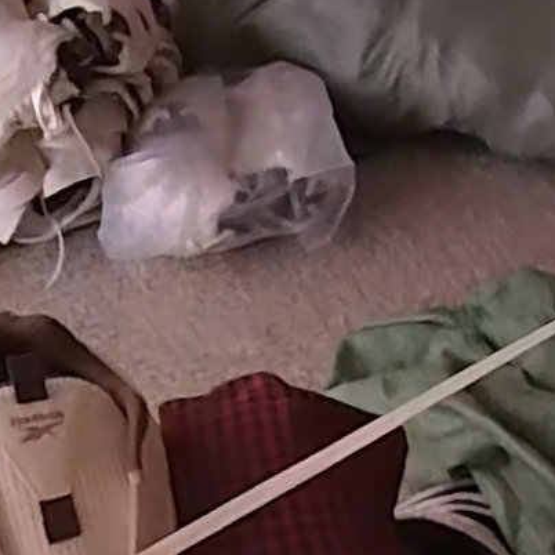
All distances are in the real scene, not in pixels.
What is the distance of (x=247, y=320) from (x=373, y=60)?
47.0 cm

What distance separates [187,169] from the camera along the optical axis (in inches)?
48.59

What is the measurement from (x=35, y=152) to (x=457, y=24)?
660mm

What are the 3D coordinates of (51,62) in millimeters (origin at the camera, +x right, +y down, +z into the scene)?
(-289, -275, 1154)

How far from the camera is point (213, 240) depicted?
124.6cm

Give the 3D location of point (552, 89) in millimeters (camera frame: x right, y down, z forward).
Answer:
(377, -259, 1292)

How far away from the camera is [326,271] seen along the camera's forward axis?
4.191 feet

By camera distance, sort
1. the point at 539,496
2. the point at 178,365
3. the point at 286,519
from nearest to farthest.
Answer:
1. the point at 286,519
2. the point at 539,496
3. the point at 178,365

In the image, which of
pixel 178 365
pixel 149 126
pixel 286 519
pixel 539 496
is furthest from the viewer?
pixel 149 126

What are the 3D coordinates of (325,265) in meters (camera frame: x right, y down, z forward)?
(0.066, -0.016, 1.290)

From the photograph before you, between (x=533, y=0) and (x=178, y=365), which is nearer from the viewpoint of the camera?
(x=178, y=365)

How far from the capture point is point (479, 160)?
1.45 meters

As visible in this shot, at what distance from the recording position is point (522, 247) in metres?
1.28

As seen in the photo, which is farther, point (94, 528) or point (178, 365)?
point (178, 365)

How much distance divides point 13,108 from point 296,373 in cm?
50.0

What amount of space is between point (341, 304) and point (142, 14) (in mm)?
484

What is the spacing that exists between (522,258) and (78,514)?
0.96m

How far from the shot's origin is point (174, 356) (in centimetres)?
115.9

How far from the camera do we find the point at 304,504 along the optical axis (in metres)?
0.45

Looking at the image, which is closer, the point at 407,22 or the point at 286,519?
the point at 286,519

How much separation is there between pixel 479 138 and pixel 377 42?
0.21 metres

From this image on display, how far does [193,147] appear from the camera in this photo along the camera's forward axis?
49.49 inches

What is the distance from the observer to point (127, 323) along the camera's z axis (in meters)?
1.21
